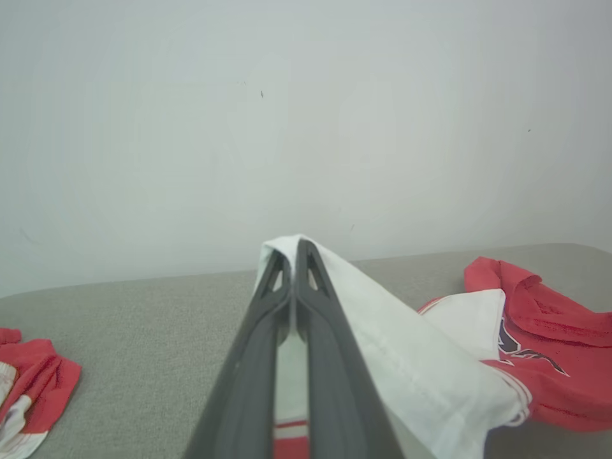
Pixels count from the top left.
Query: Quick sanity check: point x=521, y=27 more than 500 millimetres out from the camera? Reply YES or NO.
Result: YES
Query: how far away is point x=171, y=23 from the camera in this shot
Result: Approx. 466 millimetres
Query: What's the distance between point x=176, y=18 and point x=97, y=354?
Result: Approx. 485 millimetres
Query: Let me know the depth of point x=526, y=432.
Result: Approx. 230 millimetres
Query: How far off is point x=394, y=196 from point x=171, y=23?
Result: Approx. 503 millimetres
